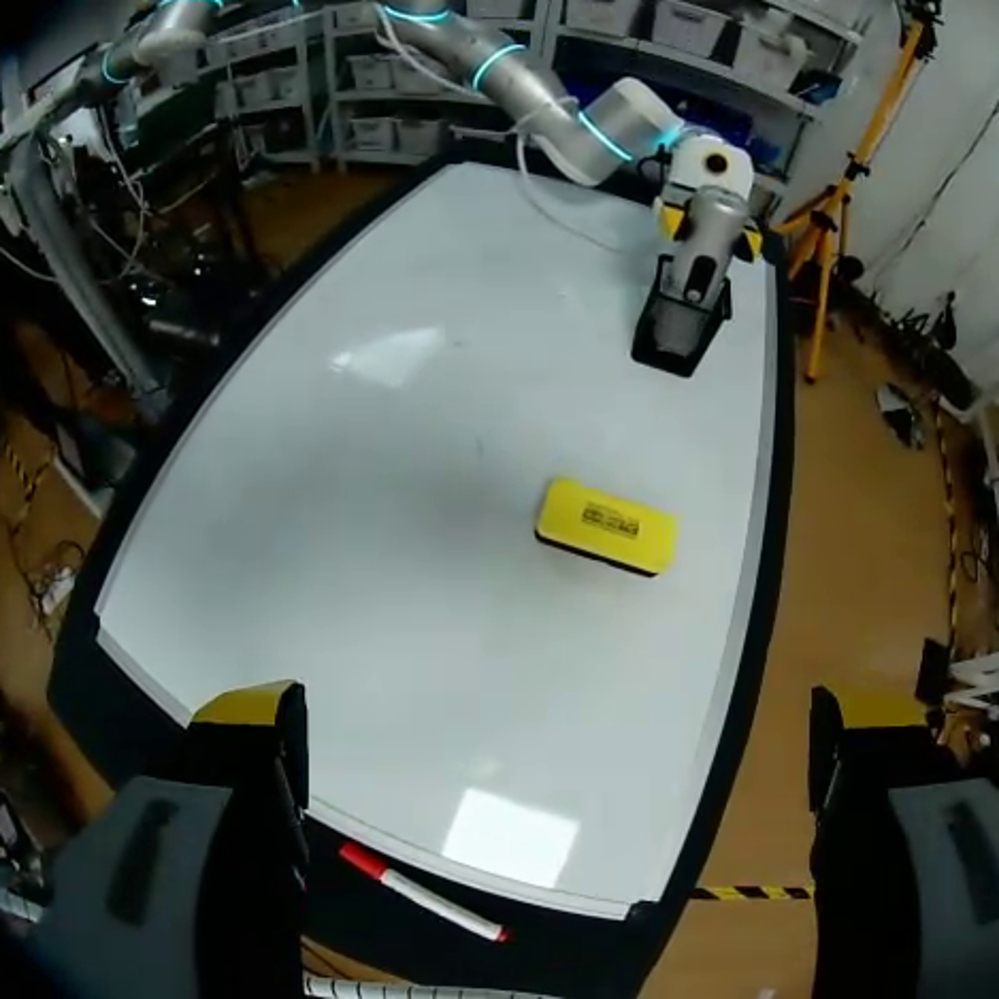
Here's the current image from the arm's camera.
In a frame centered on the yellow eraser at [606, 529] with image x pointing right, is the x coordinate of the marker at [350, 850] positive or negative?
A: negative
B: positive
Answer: A: negative
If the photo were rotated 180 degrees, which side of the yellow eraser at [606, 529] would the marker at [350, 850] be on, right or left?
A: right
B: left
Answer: A: right
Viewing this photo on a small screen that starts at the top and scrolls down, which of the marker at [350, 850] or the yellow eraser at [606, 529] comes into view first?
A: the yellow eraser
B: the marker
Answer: A: the yellow eraser
